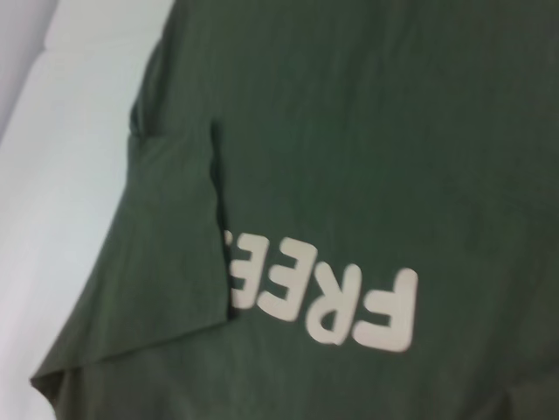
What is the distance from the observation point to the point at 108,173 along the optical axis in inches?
21.52

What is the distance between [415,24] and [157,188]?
25.5cm

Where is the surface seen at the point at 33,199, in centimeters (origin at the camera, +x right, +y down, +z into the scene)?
(-29.6, -1.5, 63.0)

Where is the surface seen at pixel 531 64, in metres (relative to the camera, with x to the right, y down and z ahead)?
(0.138, -0.082, 0.299)

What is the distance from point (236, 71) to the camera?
1.515ft

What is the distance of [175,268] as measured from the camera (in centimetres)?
42.6

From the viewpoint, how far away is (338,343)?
315 mm

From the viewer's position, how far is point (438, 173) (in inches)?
12.27

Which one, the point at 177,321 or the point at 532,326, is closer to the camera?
the point at 532,326

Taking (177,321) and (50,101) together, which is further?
(50,101)

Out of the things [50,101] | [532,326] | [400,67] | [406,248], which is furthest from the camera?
[50,101]

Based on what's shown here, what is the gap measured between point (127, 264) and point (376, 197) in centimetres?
23.8

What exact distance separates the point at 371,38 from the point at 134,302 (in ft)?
0.91

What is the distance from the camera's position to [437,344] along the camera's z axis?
0.917 feet

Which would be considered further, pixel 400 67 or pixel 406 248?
pixel 400 67

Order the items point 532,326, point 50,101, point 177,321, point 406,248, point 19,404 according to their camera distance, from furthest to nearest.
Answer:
point 50,101, point 19,404, point 177,321, point 406,248, point 532,326

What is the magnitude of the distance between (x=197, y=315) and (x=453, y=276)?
0.636 ft

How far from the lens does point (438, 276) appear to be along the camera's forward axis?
0.29m

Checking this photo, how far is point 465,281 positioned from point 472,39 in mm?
151

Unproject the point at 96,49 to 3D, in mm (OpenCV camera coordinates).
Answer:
(-231, -198, 655)

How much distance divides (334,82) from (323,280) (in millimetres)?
147

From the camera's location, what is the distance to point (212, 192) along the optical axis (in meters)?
0.43

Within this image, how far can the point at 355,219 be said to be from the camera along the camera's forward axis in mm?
337
